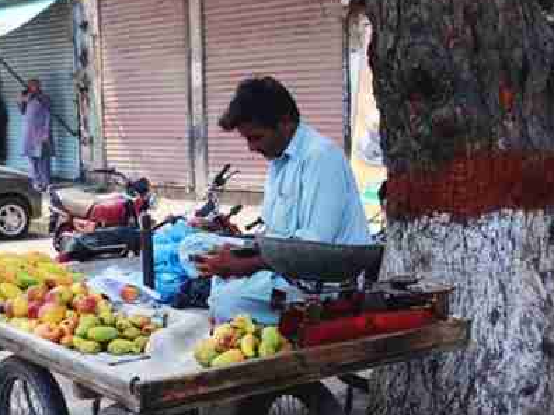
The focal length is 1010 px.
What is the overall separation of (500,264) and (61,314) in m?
1.70

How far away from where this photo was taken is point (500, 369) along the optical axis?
4.01 m

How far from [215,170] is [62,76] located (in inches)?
174

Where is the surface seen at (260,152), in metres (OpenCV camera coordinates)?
(-0.07, -0.23, 4.21)

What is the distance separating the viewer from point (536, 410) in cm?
403

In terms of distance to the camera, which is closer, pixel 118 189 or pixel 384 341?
pixel 384 341

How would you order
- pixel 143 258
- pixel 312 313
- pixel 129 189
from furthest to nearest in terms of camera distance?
1. pixel 129 189
2. pixel 143 258
3. pixel 312 313

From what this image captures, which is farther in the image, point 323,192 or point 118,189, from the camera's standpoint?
point 118,189

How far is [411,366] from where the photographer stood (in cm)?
413

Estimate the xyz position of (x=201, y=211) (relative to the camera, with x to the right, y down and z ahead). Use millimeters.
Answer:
(-645, 30, 8611)

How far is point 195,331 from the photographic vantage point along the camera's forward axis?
362 cm

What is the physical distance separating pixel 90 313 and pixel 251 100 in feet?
3.49

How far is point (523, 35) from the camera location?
12.8 feet

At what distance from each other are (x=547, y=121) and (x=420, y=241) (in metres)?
0.68

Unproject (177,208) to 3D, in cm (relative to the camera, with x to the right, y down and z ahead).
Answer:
(-140, 1, 1425)

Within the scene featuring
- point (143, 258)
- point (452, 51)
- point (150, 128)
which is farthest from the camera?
point (150, 128)

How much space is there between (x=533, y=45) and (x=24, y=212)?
10.0 m

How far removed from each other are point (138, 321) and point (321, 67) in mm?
9285

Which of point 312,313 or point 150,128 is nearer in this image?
point 312,313

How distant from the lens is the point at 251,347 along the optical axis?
323 cm

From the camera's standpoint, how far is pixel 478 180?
3.93 m

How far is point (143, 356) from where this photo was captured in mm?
3391

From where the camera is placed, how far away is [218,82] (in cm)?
1426
